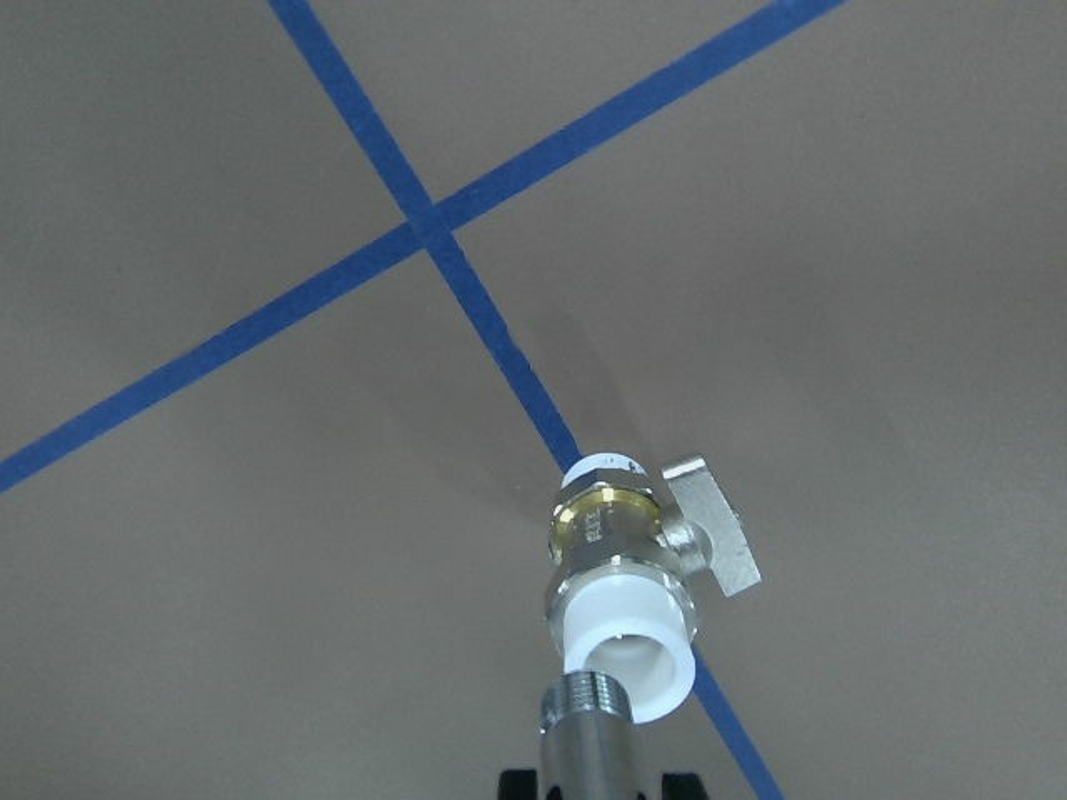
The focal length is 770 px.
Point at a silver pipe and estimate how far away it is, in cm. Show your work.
Pixel: (589, 740)
Edges: (541, 735), (634, 735)
Size in pixels = 634 - 541 = 93 px
Physical size ≈ 1.9 cm
Distance from the camera = focal length × physical size / size in pixels = 770 × 1.9 / 93 = 15.7 cm
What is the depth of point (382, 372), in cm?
26.2
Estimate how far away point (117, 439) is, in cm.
27.6
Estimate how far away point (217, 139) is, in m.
0.235
